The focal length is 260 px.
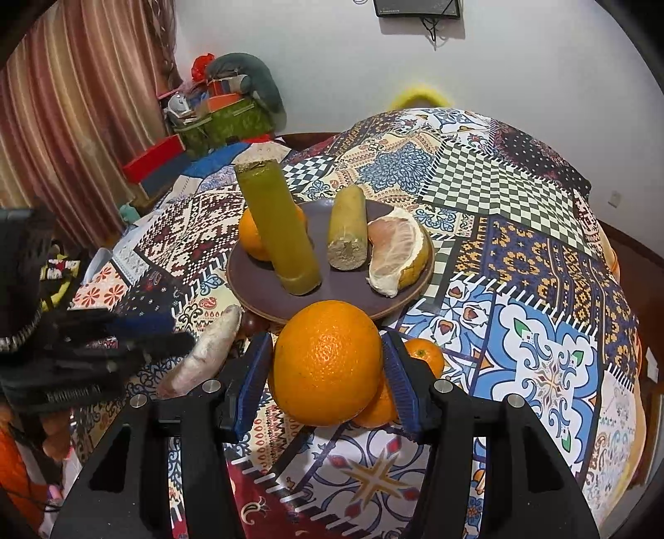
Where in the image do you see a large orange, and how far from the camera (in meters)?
(328,363), 0.099 meters

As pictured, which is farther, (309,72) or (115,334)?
(309,72)

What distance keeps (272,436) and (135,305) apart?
0.698 ft

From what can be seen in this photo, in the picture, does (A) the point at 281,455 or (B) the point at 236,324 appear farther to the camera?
(B) the point at 236,324

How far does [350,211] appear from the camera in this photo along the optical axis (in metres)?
0.242

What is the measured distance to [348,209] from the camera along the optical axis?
245 mm

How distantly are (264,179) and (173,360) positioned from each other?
0.168m

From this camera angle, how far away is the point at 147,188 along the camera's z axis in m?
0.840

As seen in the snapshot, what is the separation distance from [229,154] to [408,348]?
1030mm

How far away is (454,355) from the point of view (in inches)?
6.13

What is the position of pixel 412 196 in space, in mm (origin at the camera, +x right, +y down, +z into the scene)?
(114, -103, 311)

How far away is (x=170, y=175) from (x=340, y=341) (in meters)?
1.139

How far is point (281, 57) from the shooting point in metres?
1.113

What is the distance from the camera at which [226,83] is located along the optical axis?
1.196 metres

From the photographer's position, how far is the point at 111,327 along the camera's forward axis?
14.3 cm

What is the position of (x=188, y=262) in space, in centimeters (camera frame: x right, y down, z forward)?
(-15.2, -1.4, 26.0)

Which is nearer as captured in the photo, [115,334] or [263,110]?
[115,334]

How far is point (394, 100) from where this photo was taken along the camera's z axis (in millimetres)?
1093
